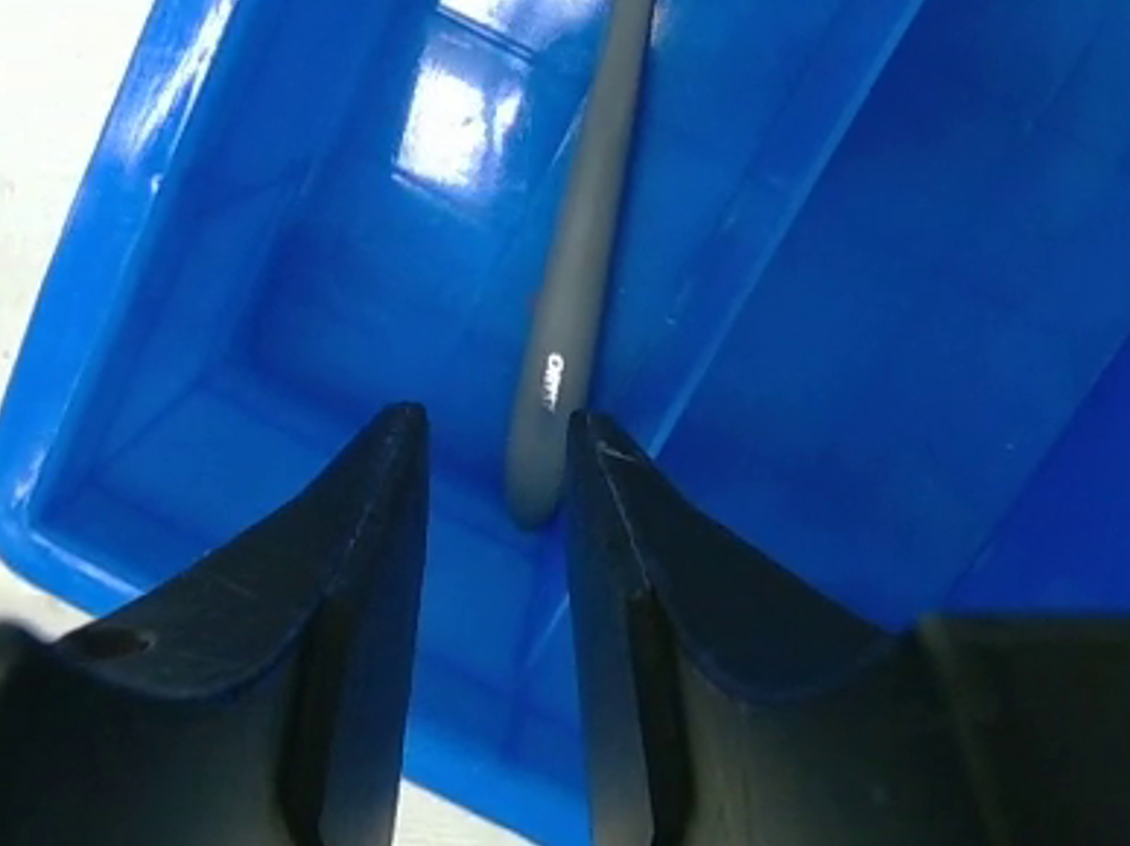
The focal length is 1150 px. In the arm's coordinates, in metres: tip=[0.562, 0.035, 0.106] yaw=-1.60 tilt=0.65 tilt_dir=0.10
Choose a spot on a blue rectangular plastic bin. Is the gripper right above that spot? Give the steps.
Blue rectangular plastic bin: pixel (1035, 290)
Going straight down, the gripper lands at: (541, 283)
Offset right in the picture: about 0.099 m
Offset up in the picture: about 0.000 m
Picture right, in the arm's axes = (cos(yaw), sin(yaw)) = (cos(-1.60), sin(-1.60)) = (-0.029, -1.000)
Picture up, in the arm's axes = (-sin(yaw), cos(yaw)) = (1.000, -0.029)
Move = offset right * picture right + offset up * picture up = 0.099 * (-0.029, -1.000) + 0.000 * (1.000, -0.029) = (-0.003, -0.099) m
Target = tip + move = (0.562, 0.035) + (-0.003, -0.099) = (0.559, -0.064) m
Distance to move = sqrt((-0.003)^2 + (-0.099)^2) = 0.099 m
Lined up (within 0.02 m)? 0.099 >= 0.02, so no
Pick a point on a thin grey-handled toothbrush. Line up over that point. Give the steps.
Thin grey-handled toothbrush: pixel (562, 348)
Going straight down, the gripper lands at: (541, 283)
Offset right in the picture: about 0.004 m
Offset up in the picture: about -0.013 m
Picture right, in the arm's axes = (cos(yaw), sin(yaw)) = (cos(-1.60), sin(-1.60)) = (-0.029, -1.000)
Picture up, in the arm's axes = (-sin(yaw), cos(yaw)) = (1.000, -0.029)
Move = offset right * picture right + offset up * picture up = 0.004 * (-0.029, -1.000) + (-0.013) * (1.000, -0.029) = (-0.013, -0.004) m
Target = tip + move = (0.562, 0.035) + (-0.013, -0.004) = (0.549, 0.031) m
Distance to move = sqrt((-0.013)^2 + (-0.004)^2) = 0.014 m
Lined up before moving (within 0.02 m)? 0.014 < 0.02, so yes
